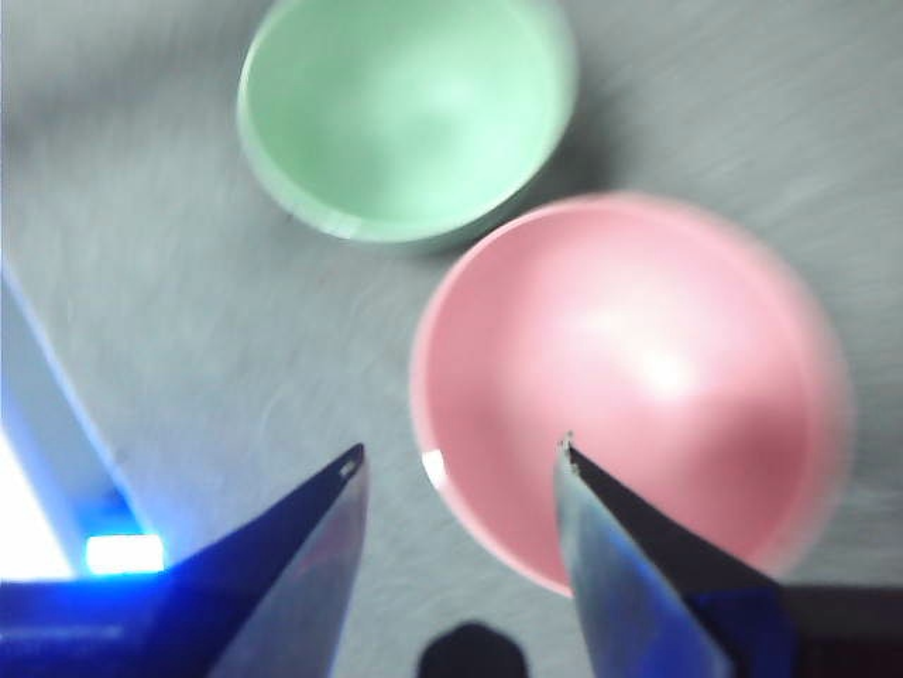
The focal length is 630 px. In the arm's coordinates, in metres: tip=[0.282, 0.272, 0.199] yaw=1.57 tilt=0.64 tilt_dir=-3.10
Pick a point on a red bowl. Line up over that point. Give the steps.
Red bowl: at (637, 382)
Where the gripper would land: (468, 484)
Error right in the picture ≈ 0.079 m
Error up in the picture ≈ 0.050 m
Picture right, in the arm's axes = (cos(yaw), sin(yaw)) = (cos(1.57), sin(1.57)) = (0.001, 1.000)
Picture up, in the arm's axes = (-sin(yaw), cos(yaw)) = (-1.000, 0.001)
Move = error right * picture right + error up * picture up = 0.079 * (0.001, 1.000) + 0.050 * (-1.000, 0.001) = (-0.050, 0.079) m
Target = tip + move = (0.282, 0.272) + (-0.050, 0.079) = (0.232, 0.351) m
Distance to move = sqrt((-0.050)^2 + 0.079^2) = 0.093 m
Lined up before moving (within 0.02 m)? 0.093 >= 0.02, so no
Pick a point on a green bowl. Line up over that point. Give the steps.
Green bowl: at (401, 108)
Where the gripper would land: (468, 484)
Error right in the picture ≈ -0.038 m
Error up in the picture ≈ 0.199 m
Picture right, in the arm's axes = (cos(yaw), sin(yaw)) = (cos(1.57), sin(1.57)) = (0.001, 1.000)
Picture up, in the arm's axes = (-sin(yaw), cos(yaw)) = (-1.000, 0.001)
Move = error right * picture right + error up * picture up = -0.038 * (0.001, 1.000) + 0.199 * (-1.000, 0.001) = (-0.199, -0.038) m
Target = tip + move = (0.282, 0.272) + (-0.199, -0.038) = (0.083, 0.234) m
Distance to move = sqrt((-0.199)^2 + (-0.038)^2) = 0.203 m
Lined up before moving (within 0.02 m)? 0.203 >= 0.02, so no
